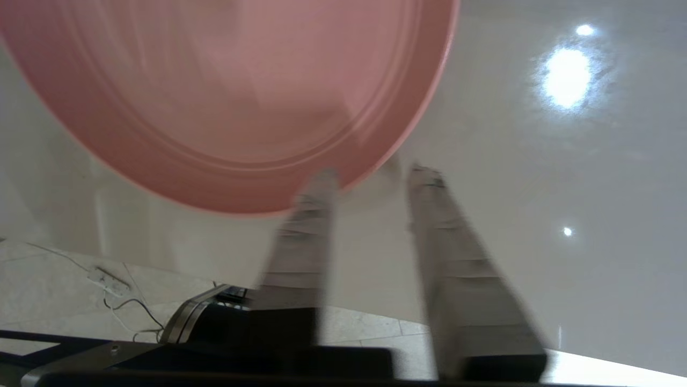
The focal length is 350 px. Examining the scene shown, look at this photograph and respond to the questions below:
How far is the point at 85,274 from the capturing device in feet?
4.960

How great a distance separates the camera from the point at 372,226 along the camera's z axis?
18.5 cm

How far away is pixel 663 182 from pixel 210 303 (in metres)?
0.567

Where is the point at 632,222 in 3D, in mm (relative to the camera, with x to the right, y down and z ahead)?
(140, 14, 167)

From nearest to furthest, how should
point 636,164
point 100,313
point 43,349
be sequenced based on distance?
1. point 636,164
2. point 43,349
3. point 100,313

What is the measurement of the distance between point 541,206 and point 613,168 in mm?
35

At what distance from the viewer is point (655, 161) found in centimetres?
15.4

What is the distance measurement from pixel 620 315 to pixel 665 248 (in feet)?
0.154

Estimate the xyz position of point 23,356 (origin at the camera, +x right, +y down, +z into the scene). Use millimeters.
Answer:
(-373, 187, 396)

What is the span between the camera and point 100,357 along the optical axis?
0.398 m

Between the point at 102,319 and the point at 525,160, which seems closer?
the point at 525,160

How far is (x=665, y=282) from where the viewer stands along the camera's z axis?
0.594ft

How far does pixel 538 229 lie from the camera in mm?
173

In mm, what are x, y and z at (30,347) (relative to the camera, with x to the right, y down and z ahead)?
(-374, 181, 406)

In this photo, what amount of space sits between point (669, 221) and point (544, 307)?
7.3 cm

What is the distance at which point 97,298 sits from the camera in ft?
4.922

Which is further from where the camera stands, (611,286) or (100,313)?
(100,313)

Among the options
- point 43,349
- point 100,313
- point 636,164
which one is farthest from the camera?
point 100,313

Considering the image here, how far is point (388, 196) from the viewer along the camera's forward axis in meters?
0.177

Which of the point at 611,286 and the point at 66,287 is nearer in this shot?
the point at 611,286

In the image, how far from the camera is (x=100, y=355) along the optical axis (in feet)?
1.315

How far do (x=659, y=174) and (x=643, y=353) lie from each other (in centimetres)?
11.9
